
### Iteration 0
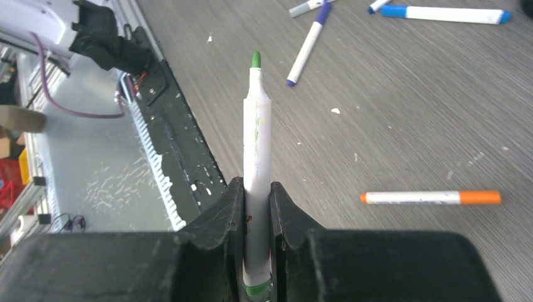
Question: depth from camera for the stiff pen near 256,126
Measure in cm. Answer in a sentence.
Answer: The distance between the lens and the stiff pen near 256,126 is 11.5 cm.

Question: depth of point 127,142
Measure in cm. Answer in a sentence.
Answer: Looking through the camera, point 127,142 is about 56.1 cm away.

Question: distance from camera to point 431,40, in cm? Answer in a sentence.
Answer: The distance between the camera and point 431,40 comes out to 30.0 cm.

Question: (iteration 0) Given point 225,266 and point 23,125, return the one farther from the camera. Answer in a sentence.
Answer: Comparing point 225,266 with point 23,125, the object at greater depth is point 23,125.

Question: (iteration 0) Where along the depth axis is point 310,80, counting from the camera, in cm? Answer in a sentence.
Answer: Point 310,80 sits 37.0 cm from the camera.


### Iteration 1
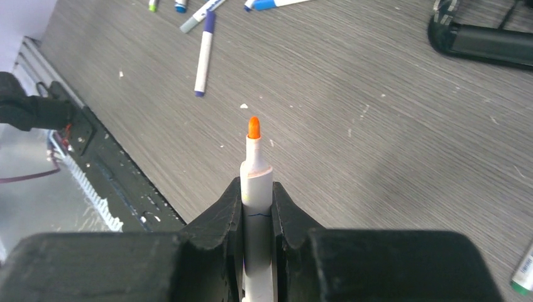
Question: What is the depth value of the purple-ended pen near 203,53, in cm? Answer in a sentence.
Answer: The z-distance from the camera to the purple-ended pen near 203,53 is 38.9 cm.


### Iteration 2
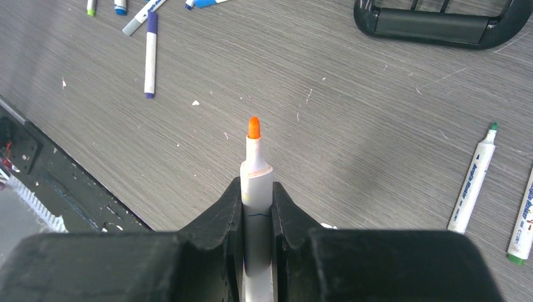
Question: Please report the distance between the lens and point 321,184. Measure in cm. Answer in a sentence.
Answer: Point 321,184 is at a depth of 30.3 cm.

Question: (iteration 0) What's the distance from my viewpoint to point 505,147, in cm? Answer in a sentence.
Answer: Point 505,147 has a depth from the camera of 25.3 cm.


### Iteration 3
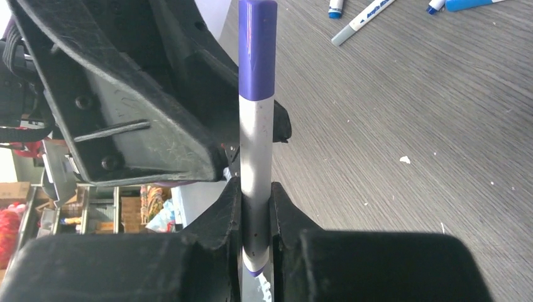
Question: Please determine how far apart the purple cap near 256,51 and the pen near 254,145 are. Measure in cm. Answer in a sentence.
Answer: The purple cap near 256,51 and the pen near 254,145 are 3.2 cm apart.

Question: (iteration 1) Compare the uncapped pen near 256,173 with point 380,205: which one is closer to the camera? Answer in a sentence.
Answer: In the depth comparison of the uncapped pen near 256,173 and point 380,205, the closer one is the uncapped pen near 256,173.


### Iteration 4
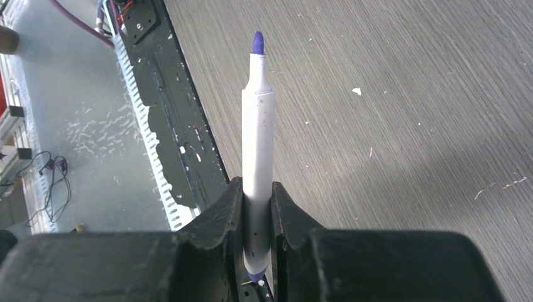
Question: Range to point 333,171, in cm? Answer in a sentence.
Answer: From where the picture was taken, point 333,171 is about 29.5 cm away.

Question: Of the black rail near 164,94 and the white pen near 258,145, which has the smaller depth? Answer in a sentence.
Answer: The black rail near 164,94 and the white pen near 258,145 differ in depth, and the closer of them is the white pen.

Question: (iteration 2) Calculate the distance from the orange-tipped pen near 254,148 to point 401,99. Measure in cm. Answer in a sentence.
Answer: A string stretched from the orange-tipped pen near 254,148 to point 401,99 would measure 23.1 cm.

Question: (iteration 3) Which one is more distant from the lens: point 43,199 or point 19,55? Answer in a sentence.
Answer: From the camera's viewpoint, the farther of point 43,199 and point 19,55 is point 43,199.


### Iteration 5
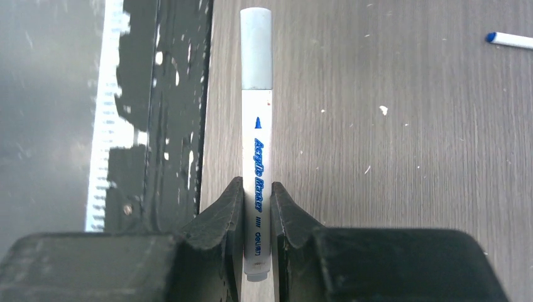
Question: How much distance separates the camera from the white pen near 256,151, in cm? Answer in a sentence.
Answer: Looking through the camera, the white pen near 256,151 is about 11.3 cm away.

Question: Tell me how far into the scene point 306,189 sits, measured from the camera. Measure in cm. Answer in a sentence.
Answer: Judging by eye, point 306,189 is 28.6 cm from the camera.

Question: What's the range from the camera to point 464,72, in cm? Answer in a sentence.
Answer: The camera is separated from point 464,72 by 27.7 cm.

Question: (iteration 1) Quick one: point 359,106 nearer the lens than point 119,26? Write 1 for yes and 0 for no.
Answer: 1

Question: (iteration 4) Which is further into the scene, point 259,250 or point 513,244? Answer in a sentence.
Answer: Between point 259,250 and point 513,244, the more distant from the lens is point 513,244.

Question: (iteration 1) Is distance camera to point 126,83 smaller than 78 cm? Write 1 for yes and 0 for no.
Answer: 1

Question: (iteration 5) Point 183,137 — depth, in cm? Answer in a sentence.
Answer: In camera coordinates, point 183,137 has a depth of 30.3 cm.

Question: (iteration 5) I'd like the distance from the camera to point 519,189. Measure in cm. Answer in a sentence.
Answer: In camera coordinates, point 519,189 has a depth of 26.4 cm.

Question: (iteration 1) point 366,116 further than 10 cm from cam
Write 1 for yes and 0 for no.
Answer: 1

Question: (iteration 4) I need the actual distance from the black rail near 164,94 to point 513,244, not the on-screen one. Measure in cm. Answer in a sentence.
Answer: From the black rail near 164,94 to point 513,244 it is 44.7 cm.

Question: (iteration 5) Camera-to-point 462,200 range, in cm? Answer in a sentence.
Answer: Measured from the camera, point 462,200 is 26.9 cm away.

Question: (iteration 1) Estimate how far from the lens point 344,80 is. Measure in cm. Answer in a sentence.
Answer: The camera sees point 344,80 at a depth of 30.2 cm.

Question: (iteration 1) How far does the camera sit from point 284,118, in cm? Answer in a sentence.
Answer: Point 284,118 appears at a camera distance of 33.5 cm.

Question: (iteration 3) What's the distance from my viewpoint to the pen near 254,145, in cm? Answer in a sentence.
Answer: The z-distance from the camera to the pen near 254,145 is 9.8 cm.

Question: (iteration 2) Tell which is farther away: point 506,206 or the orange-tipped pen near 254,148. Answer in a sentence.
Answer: Measured from the camera, the farther of point 506,206 and the orange-tipped pen near 254,148 is point 506,206.

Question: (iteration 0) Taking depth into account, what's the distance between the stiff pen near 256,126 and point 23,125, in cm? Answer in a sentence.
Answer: The distance separating the stiff pen near 256,126 and point 23,125 is roughly 91.5 cm.

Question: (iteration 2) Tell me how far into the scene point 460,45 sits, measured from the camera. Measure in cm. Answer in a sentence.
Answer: Measured from the camera, point 460,45 is 24.4 cm away.

